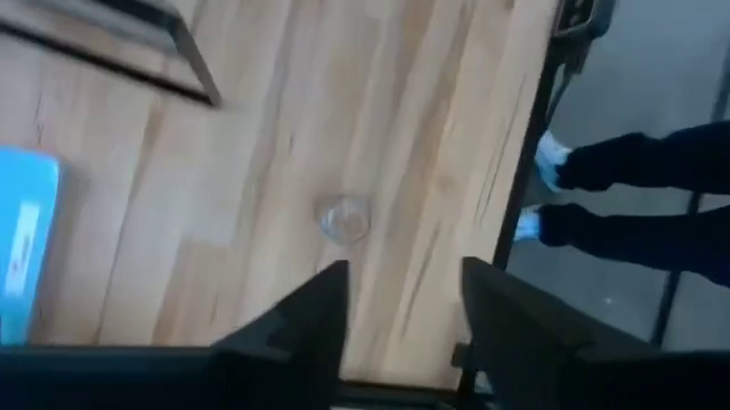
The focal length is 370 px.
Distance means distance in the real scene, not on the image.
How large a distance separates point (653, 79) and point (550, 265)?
782 millimetres

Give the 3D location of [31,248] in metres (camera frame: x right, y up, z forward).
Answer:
(-0.261, -0.032, 0.284)

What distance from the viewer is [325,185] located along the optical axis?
0.352 m

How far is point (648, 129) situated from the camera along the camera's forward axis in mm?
1312

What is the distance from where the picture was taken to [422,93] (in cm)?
37.0

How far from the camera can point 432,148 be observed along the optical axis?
0.379 meters

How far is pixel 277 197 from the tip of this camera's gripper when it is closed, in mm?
250

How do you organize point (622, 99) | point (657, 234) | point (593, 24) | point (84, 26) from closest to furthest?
point (84, 26), point (593, 24), point (657, 234), point (622, 99)

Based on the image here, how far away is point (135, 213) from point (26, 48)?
0.468 ft

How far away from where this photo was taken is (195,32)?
0.307m

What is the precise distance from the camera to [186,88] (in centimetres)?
30.9

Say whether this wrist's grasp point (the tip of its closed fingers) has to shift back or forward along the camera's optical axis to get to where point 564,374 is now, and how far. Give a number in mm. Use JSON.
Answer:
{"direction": "back", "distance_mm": 53}

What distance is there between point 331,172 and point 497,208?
7.51 inches

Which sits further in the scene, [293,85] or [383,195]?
[383,195]

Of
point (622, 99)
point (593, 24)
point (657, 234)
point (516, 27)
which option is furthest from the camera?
point (622, 99)

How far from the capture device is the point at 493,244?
0.412m

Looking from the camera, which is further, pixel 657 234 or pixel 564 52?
pixel 657 234

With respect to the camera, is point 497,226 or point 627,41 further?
point 627,41

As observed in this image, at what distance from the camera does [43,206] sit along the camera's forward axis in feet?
0.929

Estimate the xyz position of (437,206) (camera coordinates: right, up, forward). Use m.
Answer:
(0.073, 0.001, 0.387)

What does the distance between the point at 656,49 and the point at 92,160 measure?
5.593 feet

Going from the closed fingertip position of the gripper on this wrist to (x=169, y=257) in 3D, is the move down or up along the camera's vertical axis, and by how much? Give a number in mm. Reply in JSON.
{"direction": "down", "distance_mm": 24}

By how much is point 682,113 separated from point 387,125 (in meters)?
1.541

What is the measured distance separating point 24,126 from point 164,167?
0.100 meters

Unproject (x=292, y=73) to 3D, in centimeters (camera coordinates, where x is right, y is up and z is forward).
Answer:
(-6.7, 12.2, 33.3)

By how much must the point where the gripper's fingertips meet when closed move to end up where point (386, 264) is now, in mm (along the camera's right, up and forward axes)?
(9, -39, 268)

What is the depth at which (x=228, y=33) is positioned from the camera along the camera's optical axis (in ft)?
1.030
